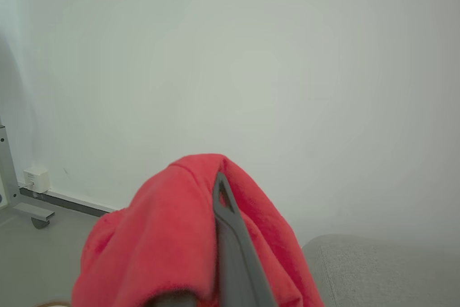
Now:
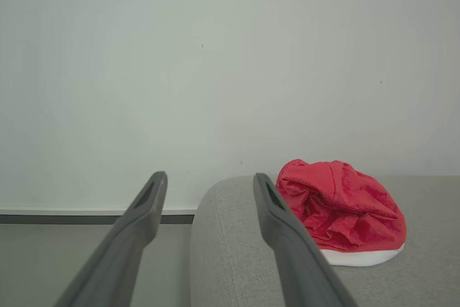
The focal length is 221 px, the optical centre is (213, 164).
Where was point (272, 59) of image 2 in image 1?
[396, 114]
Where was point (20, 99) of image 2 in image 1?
[153, 127]
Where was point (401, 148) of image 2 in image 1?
out of view
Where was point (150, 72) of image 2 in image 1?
[264, 116]
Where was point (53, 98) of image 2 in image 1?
[178, 129]
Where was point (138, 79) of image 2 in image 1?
[251, 121]
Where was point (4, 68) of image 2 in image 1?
[147, 102]
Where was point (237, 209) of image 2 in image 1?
[349, 275]
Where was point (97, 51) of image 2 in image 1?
[222, 95]
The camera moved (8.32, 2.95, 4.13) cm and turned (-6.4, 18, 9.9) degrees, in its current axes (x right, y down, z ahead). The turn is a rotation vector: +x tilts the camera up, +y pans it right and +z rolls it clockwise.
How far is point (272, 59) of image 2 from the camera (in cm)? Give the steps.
Match in image 1: (396, 114)
Lens distortion: too large to triangulate
Depth by eye ≈ 59.3 cm
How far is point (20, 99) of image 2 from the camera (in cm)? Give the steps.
Match in image 1: (153, 127)
Lens distortion: too large to triangulate
Depth by eye ≈ 57.4 cm
